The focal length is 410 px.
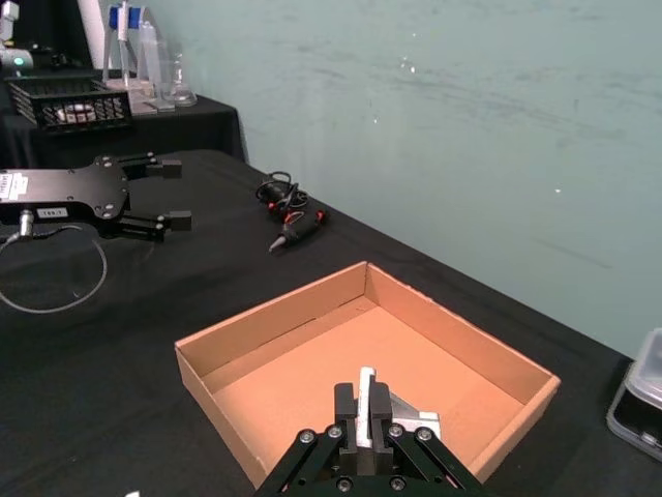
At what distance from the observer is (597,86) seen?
55.3cm

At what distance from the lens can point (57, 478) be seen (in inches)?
9.92

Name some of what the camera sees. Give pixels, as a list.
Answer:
- small silvery angle iron (417, 422)

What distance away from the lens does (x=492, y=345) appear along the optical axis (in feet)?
1.071

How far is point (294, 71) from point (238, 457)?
3.233 ft

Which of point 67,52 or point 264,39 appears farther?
point 67,52

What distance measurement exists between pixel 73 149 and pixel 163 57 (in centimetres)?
39.7

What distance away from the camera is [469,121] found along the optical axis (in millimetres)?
714

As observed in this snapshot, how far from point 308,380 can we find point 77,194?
25.3 centimetres

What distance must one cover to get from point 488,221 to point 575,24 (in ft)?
1.057

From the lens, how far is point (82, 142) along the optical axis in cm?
104.2

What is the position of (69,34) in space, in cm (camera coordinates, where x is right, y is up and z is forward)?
(-139.8, 115.3, 216.7)

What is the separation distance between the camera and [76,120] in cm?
100.7

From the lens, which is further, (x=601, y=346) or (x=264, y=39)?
(x=264, y=39)

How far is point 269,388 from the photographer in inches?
12.54

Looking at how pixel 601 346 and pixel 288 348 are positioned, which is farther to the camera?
pixel 601 346

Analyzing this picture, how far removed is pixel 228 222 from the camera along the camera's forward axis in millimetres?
569

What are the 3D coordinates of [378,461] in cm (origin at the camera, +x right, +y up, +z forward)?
(1.5, -6.7, 12.8)
